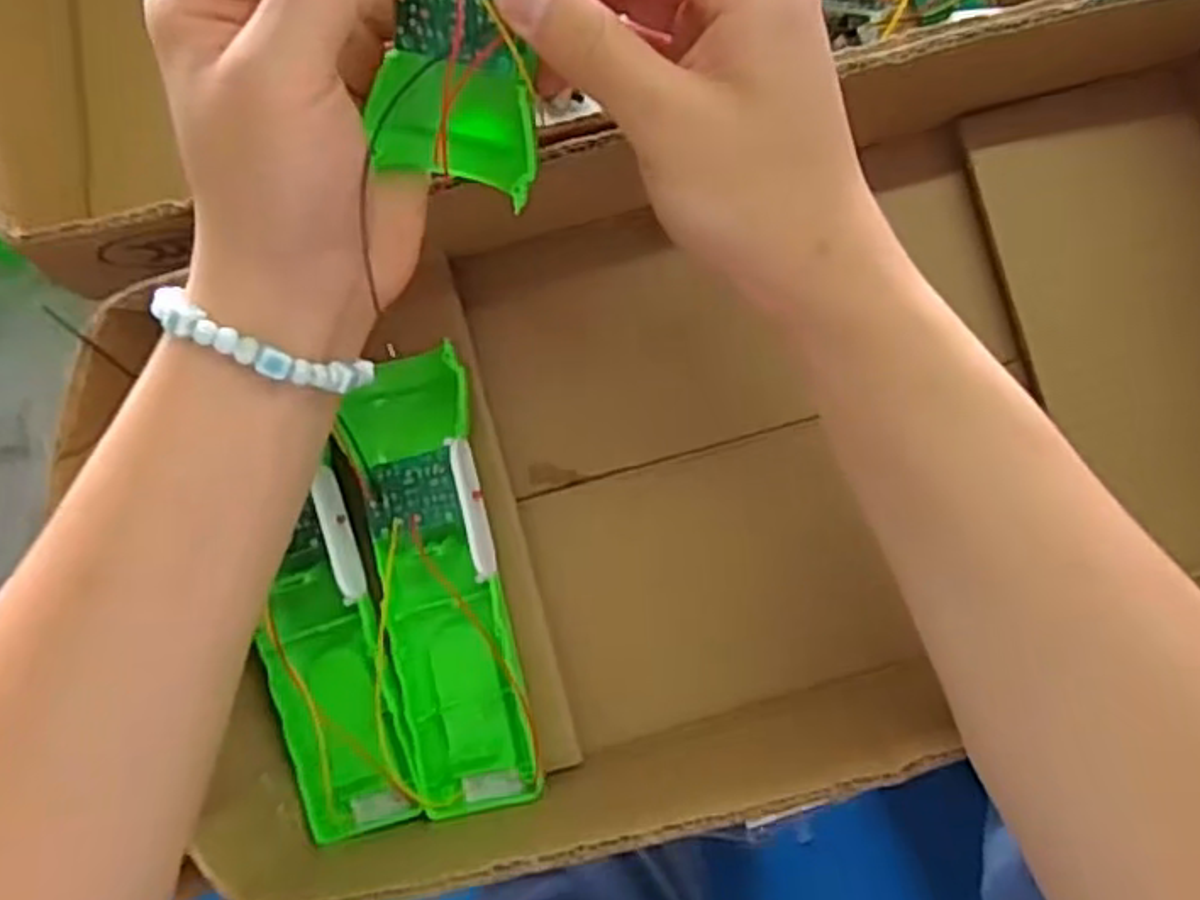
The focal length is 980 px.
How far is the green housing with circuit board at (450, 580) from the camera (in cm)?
34.6
